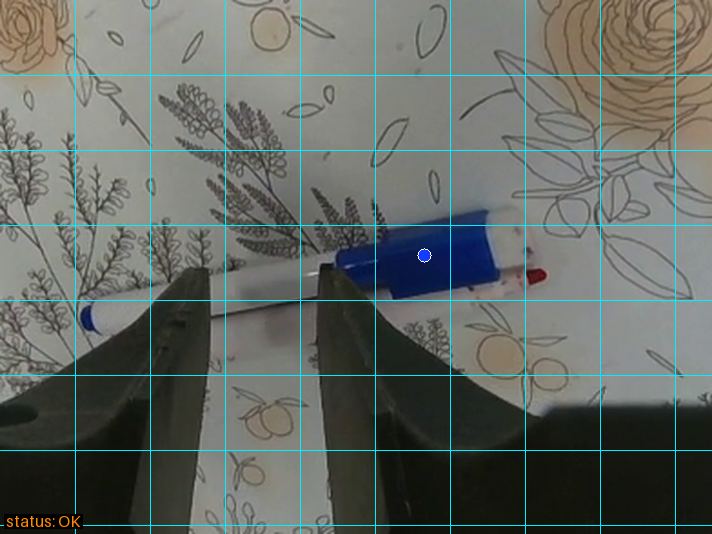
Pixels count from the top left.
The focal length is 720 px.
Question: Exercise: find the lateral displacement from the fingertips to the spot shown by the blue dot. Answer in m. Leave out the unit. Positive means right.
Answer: +0.033

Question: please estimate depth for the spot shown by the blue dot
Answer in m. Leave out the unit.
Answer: 0.147

